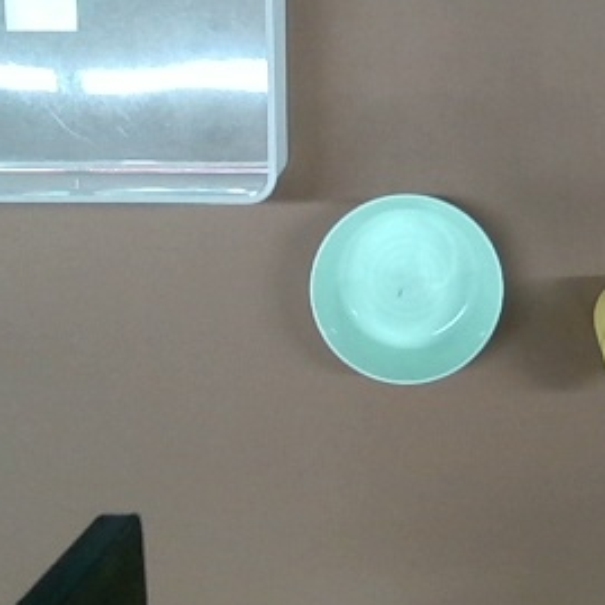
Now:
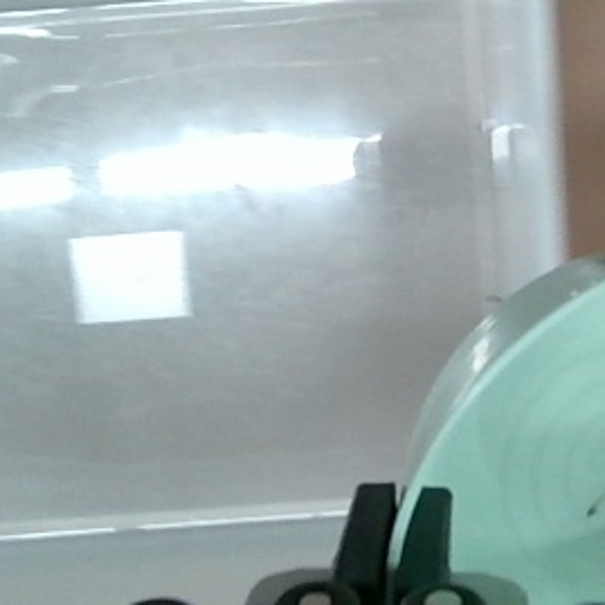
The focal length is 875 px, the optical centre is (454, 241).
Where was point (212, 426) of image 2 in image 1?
[89, 105]
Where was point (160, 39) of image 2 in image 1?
out of view
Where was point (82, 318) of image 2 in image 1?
[8, 26]
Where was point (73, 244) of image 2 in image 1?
out of view
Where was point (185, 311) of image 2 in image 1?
[76, 27]
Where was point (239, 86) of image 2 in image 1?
out of view
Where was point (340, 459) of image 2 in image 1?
[171, 135]
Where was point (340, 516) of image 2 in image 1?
[169, 172]
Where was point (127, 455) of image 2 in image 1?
[32, 121]
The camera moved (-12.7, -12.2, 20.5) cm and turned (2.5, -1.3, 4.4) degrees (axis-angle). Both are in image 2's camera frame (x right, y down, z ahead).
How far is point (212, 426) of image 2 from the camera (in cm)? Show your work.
Match in image 1: (89, 105)
Lens distortion: small
Without the rotation = (89, 105) rotated by (-2.5, 1.3, -4.4) degrees = (106, 172)
Disparity in y = 172 - 426 = -254 px
Pixels from centre = 172 - 241 = -69 px
Depth = (focal length * move down - pixels from centre * move ahead) / disparity = (875 * (-12.2) - (-69) * 20.5) / (-254) = (-10675 - (-1414.5)) / (-254) = -9260.5 / (-254) = 36.5 cm
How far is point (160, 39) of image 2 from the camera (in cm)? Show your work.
Match in image 1: out of view, so can't triangulate
Estimated depth ≈ 34.9 cm
